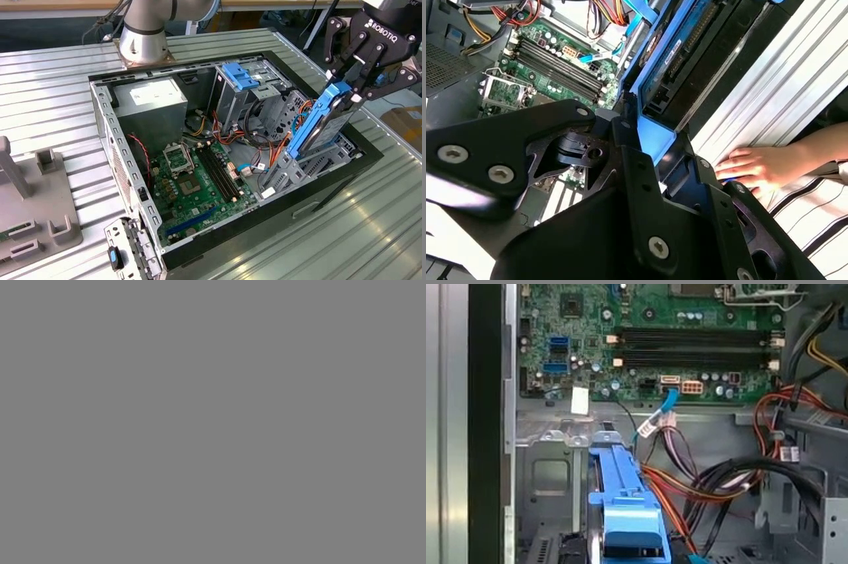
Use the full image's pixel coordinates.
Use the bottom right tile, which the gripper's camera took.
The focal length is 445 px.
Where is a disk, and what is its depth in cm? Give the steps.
Position in the image: (629, 563)
Edge pixels: (589, 540), (669, 540)
Apparent span = 669 - 589 = 80 px
Physical span ~ 2.6 cm
Distance = focal length * physical span / apparent span = 445 * 2.6 / 80 = 14.5 cm
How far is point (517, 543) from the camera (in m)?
0.429
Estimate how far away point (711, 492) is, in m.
0.376
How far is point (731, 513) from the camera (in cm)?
43.7
